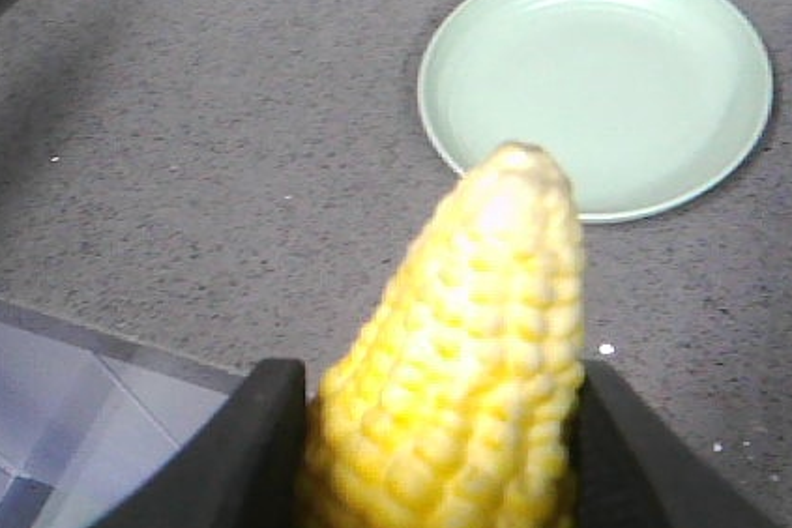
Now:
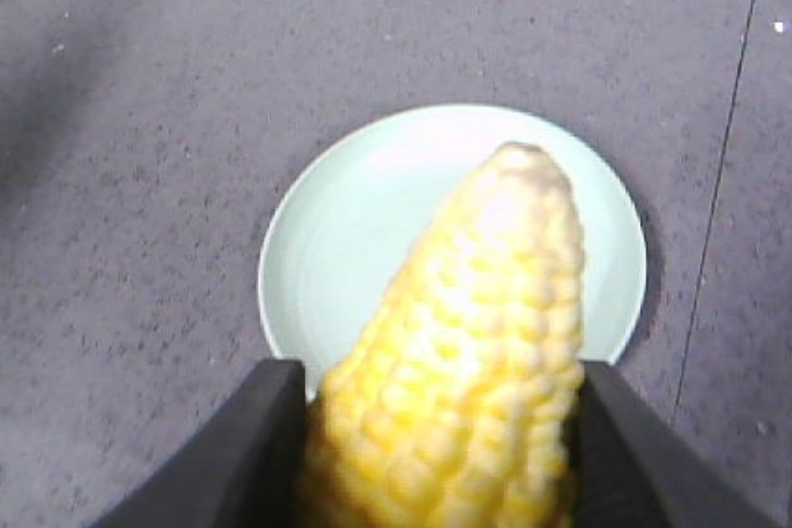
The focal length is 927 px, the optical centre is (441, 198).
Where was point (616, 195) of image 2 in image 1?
[743, 33]
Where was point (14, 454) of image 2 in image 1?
[204, 233]
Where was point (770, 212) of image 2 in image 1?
out of view
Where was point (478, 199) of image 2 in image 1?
moved
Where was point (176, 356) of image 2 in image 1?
[342, 161]
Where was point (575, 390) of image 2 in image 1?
on the gripper
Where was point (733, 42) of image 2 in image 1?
out of view
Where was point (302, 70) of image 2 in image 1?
out of view
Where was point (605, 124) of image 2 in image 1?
out of view
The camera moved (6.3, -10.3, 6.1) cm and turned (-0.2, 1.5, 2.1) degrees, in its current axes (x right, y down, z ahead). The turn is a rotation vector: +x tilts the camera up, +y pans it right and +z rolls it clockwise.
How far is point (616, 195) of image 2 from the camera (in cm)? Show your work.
Same point in image 1: (743, 33)
Lens distortion: small
Corrected for the turn = (743, 33) rotated by (0.2, -1.5, -2.1) degrees = (710, 21)
Parallax in y = 21 - 195 = -174 px
Pixels from centre = 21 - 198 = -177 px
Depth = (focal length · move down - pixels from centre · move ahead) / parallax = (927 · (-10.3) - (-177) · 6.1) / (-174) = (-9548.1 - (-1079.7)) / (-174) = -8468.4 / (-174) = 48.7 cm
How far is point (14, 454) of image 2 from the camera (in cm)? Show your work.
Same point in image 1: (204, 233)
Lens distortion: small
Corrected for the turn = (204, 233) rotated by (0.2, -1.5, -2.1) degrees = (179, 239)
Parallax in y = 239 - 454 = -215 px
Pixels from centre = 239 - 198 = 41 px
Depth = (focal length · move down - pixels from centre · move ahead) / parallax = (927 · (-10.3) - 41 · 6.1) / (-215) = (-9548.1 - 250.1) / (-215) = -9798.2 / (-215) = 45.6 cm
